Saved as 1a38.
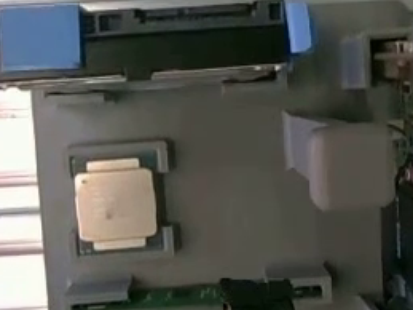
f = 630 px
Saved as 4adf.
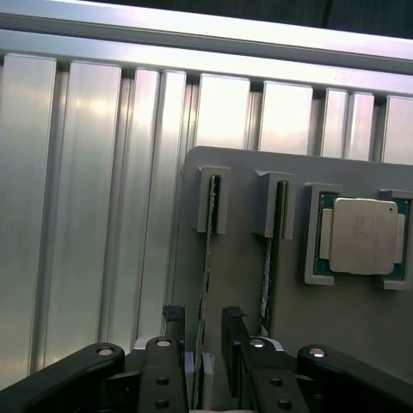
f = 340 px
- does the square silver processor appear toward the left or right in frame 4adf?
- right
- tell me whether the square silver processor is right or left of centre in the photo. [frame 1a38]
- left
